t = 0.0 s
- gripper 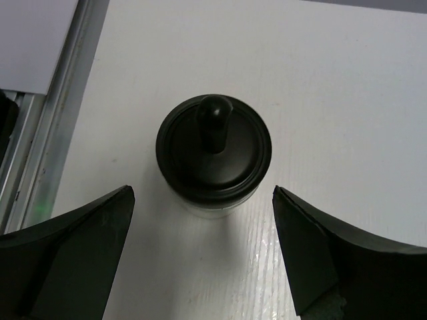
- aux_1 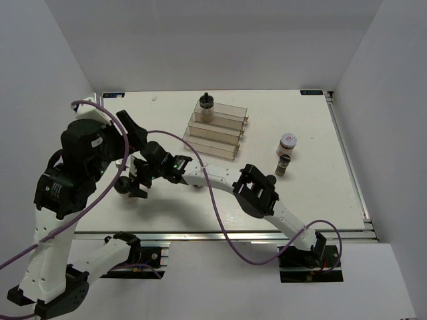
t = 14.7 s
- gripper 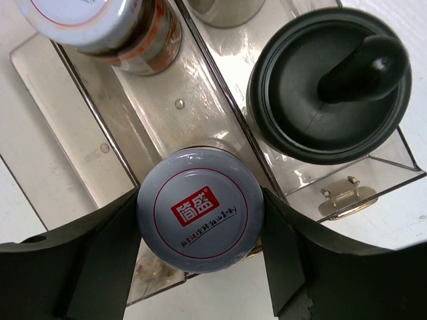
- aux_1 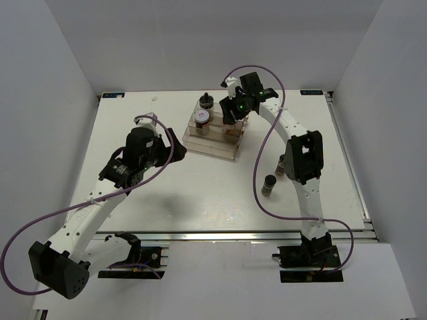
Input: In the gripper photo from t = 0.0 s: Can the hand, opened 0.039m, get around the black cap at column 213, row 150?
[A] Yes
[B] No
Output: B
